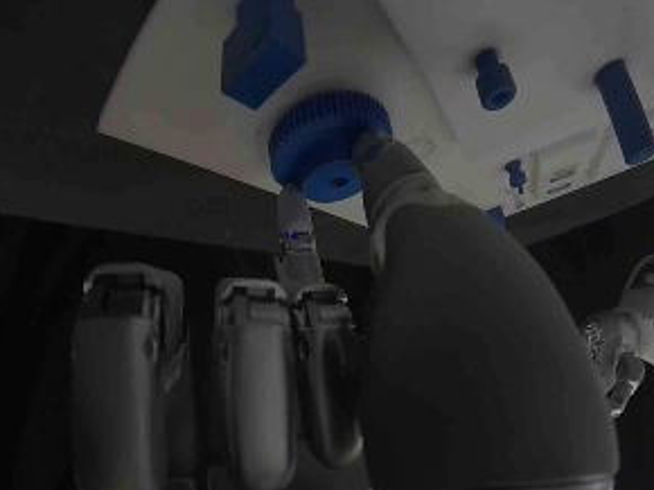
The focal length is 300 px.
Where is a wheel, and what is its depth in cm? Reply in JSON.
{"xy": [332, 138], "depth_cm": 13.0}
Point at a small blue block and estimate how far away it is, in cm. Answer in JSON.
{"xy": [262, 41], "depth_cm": 6.2}
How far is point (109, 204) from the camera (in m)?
0.153
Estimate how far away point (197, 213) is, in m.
0.196
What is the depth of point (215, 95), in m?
0.104
